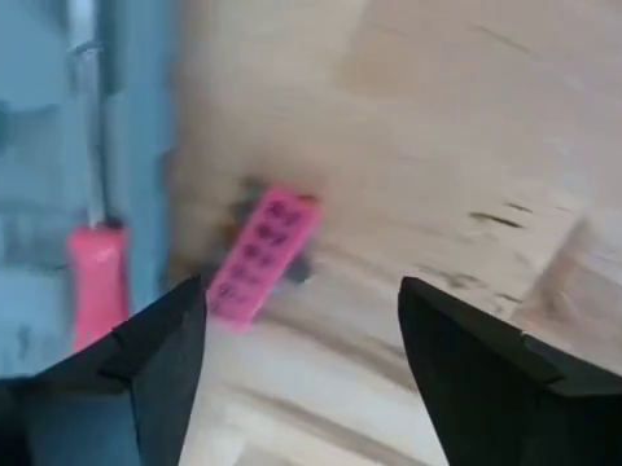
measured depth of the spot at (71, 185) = 5.0 inches
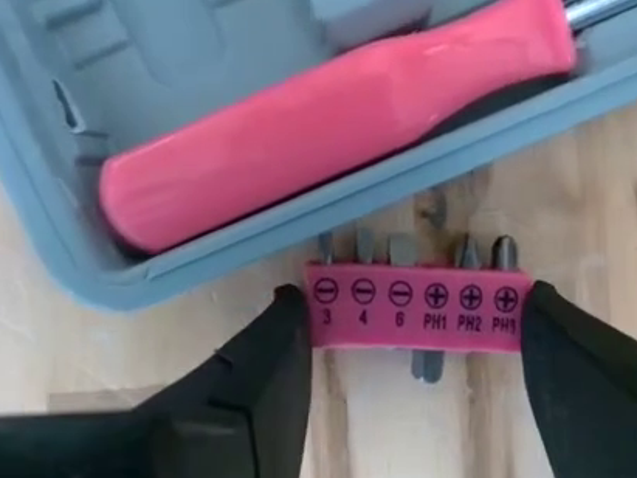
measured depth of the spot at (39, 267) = 4.6 inches
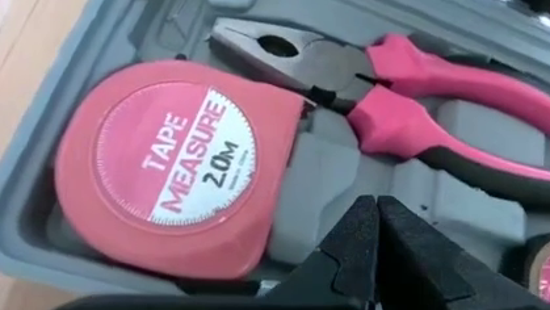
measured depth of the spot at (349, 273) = 2.6 inches
